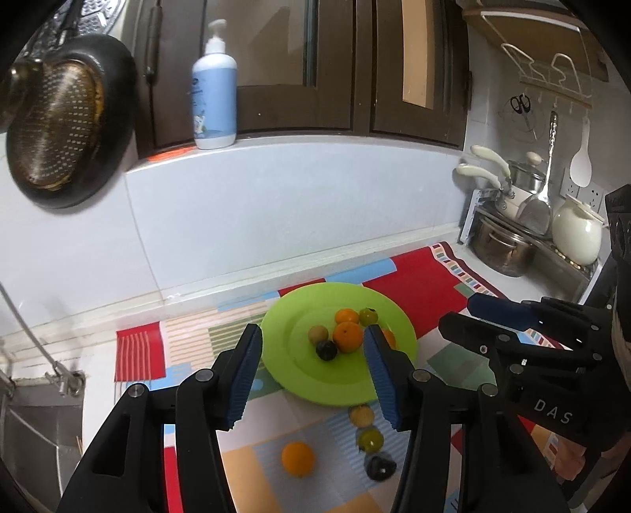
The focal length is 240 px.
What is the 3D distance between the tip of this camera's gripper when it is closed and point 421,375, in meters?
0.068

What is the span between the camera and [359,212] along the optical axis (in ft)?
1.366

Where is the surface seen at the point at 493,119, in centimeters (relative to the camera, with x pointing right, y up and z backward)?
(49.9, 40.8, -43.1)

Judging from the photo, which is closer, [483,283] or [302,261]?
[302,261]

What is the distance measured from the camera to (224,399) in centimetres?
7.0

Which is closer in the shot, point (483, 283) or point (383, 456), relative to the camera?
point (383, 456)

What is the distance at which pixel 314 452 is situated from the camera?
0.204 metres

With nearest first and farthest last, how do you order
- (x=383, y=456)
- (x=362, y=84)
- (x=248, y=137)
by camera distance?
(x=383, y=456)
(x=248, y=137)
(x=362, y=84)

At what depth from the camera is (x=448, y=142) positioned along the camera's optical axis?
50.5cm

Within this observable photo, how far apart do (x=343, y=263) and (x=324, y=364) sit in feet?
0.651

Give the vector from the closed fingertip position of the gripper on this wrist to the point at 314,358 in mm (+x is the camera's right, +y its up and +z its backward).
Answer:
(3, -85, -174)

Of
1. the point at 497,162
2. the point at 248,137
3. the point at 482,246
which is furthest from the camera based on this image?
the point at 482,246

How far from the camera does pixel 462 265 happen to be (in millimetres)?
502

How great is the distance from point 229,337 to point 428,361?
11.46 inches

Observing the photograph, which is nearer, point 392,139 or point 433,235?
point 392,139

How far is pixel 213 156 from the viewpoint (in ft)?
0.863

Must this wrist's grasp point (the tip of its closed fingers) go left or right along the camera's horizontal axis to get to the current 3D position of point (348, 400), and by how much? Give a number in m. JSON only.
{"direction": "right", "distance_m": 0.041}

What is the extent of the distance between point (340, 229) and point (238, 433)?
350 mm

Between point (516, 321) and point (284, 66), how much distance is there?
17.57 inches

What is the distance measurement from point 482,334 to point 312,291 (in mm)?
306

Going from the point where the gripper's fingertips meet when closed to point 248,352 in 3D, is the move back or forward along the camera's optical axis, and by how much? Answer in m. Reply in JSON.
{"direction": "back", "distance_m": 0.033}

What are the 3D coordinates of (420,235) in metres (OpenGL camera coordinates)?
(0.249, 0.074, -0.518)

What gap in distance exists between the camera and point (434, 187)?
18.41 inches

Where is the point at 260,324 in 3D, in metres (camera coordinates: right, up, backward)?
(-0.079, -0.086, -0.353)

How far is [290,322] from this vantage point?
1.148ft

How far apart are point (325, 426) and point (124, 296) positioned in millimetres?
344

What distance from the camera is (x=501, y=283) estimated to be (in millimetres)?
452
